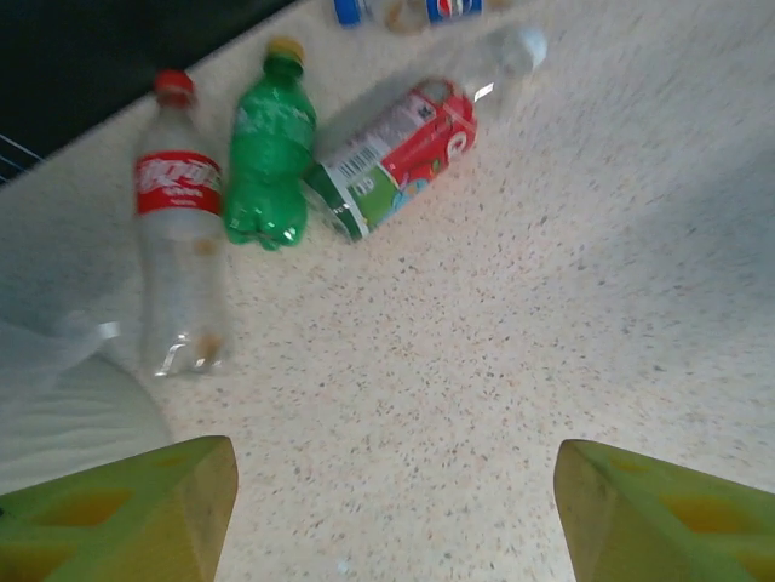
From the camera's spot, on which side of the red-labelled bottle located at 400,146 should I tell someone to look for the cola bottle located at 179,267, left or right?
left
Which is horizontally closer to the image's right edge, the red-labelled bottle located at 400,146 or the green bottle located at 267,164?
the red-labelled bottle
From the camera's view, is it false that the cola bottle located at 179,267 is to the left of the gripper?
no
